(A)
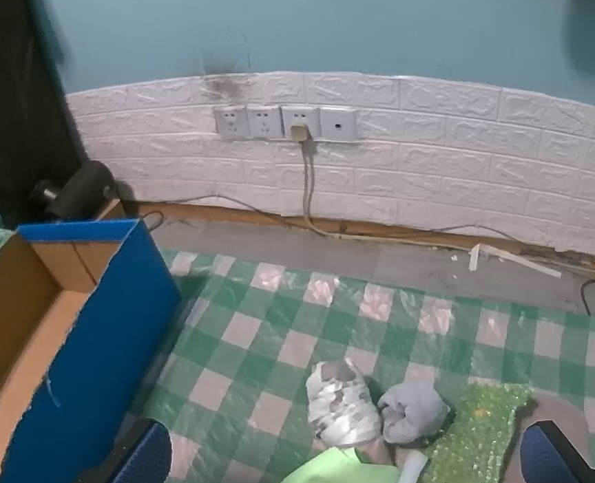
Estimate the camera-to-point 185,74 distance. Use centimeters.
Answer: 93.1 centimeters
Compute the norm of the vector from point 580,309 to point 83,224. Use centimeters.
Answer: 97.3 centimeters
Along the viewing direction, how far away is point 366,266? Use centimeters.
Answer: 99.5 centimeters
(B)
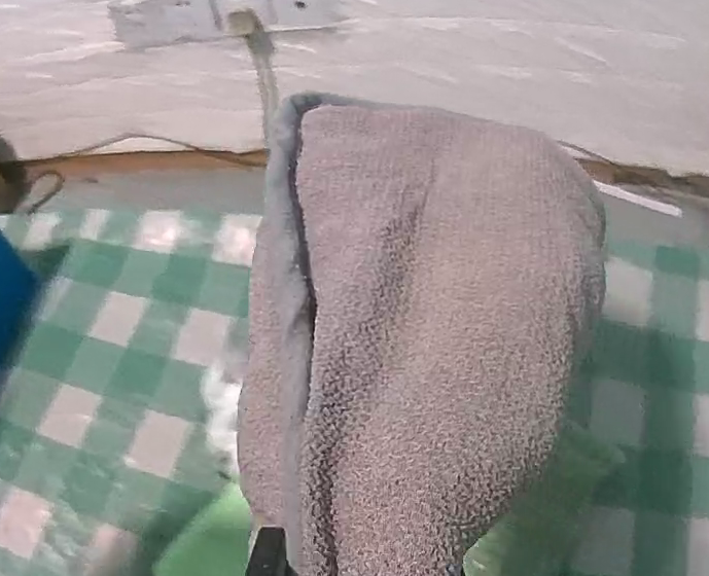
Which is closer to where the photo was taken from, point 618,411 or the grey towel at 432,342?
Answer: the grey towel at 432,342
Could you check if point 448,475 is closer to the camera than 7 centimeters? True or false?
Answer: false
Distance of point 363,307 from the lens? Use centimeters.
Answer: 11.3 centimeters
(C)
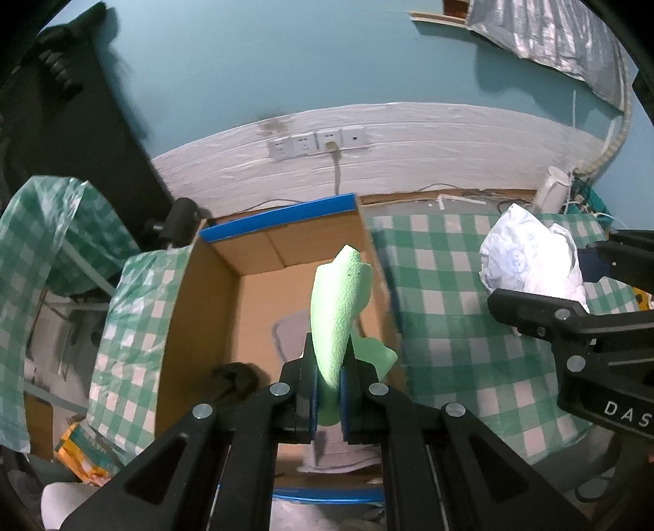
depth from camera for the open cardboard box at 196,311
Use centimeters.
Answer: 29.2 centimeters
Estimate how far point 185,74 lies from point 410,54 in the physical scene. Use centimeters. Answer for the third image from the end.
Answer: 50.9 centimeters
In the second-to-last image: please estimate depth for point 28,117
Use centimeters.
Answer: 107.6 centimeters
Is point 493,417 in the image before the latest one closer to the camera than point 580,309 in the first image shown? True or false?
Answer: true
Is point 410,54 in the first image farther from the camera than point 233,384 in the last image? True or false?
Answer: true
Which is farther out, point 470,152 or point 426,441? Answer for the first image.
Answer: point 470,152
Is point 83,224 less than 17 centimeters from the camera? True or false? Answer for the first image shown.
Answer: false
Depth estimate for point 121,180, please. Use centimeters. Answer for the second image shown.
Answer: 112.0 centimeters
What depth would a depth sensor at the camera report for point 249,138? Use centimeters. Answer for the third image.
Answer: 75.5 centimeters
